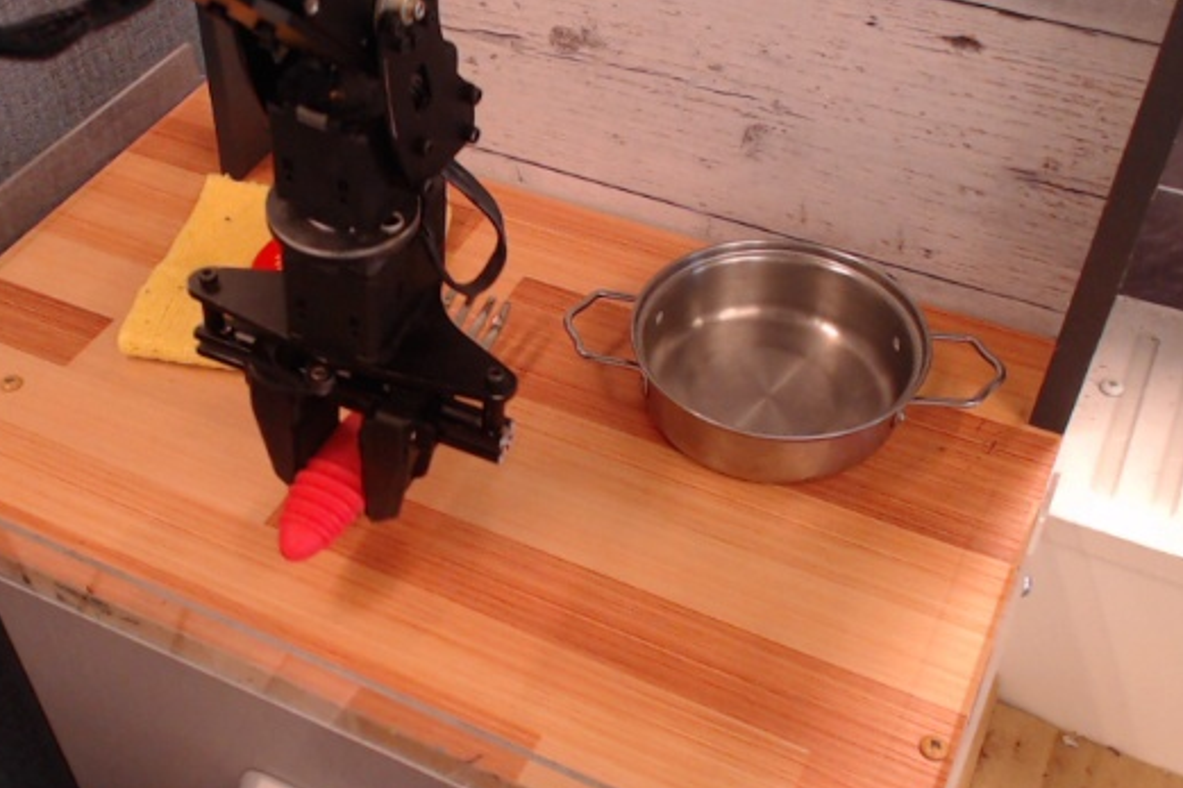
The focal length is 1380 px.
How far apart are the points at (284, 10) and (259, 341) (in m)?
0.15
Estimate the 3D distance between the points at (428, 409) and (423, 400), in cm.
0.5
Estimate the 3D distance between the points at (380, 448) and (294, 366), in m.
0.04
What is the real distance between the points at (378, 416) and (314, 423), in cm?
4.5
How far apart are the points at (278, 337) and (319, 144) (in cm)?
7.5
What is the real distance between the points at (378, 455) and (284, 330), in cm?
4.5
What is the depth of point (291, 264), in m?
0.37
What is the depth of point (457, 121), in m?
0.35
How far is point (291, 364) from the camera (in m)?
0.41
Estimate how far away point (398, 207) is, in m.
0.36
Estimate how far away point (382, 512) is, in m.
0.42
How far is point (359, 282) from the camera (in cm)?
35.9
